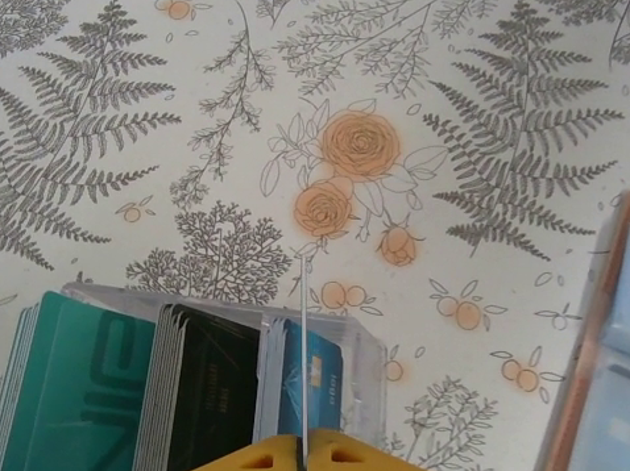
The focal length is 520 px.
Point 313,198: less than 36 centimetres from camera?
Yes.
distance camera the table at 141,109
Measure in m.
Roughly 0.266 metres from the viewpoint.
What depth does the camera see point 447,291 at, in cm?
About 23.9 centimetres from the camera.
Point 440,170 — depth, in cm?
Depth: 26.3 centimetres.
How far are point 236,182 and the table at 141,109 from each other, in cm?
Approximately 6.5 centimetres.
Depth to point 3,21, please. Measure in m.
The camera is 0.282 metres from point 3,21.
